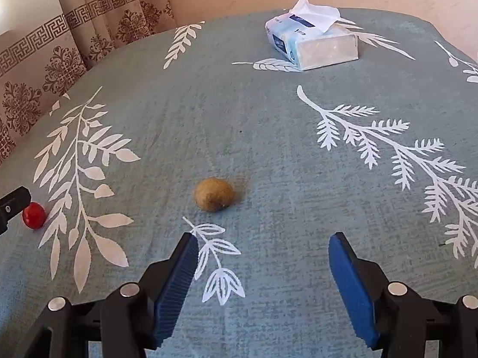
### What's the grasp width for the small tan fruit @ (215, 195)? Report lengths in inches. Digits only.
1.1

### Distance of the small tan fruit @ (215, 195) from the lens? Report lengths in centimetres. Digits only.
18.5

